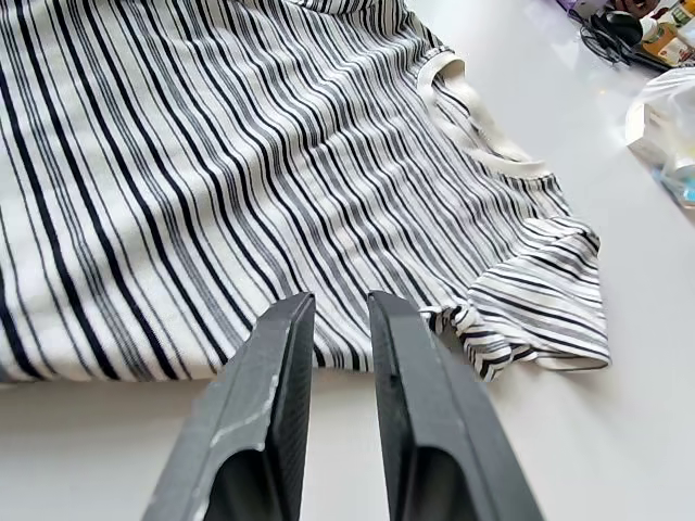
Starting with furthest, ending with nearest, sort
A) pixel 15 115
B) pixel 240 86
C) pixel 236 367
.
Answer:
pixel 240 86, pixel 15 115, pixel 236 367

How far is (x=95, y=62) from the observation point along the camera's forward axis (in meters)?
0.19

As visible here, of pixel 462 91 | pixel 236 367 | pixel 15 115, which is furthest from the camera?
pixel 462 91

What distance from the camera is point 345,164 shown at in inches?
8.79

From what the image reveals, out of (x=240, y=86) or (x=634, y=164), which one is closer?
(x=240, y=86)

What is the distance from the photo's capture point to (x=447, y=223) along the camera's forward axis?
235 millimetres

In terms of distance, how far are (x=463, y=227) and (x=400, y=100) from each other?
5.04 inches

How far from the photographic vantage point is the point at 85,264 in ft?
0.46

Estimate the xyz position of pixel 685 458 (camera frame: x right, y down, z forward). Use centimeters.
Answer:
(24.1, 12.6, 22.6)

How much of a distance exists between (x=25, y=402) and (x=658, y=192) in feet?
1.95

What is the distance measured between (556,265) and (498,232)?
0.05 m

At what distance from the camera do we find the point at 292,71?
247 mm

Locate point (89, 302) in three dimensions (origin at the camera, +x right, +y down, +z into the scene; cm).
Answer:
(-10.6, 0.9, 13.6)

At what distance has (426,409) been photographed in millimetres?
58

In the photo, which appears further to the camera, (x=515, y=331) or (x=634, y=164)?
(x=634, y=164)

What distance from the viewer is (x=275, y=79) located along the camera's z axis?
23.5 cm

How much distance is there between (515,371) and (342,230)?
13.5 centimetres

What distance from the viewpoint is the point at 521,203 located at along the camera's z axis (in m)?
0.28

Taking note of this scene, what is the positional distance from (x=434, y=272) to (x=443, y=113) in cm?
16.9

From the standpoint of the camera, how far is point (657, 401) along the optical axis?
0.24 m

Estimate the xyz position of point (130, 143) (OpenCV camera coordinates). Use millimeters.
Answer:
(-116, -74, 178)

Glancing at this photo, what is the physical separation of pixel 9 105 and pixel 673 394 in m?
0.47
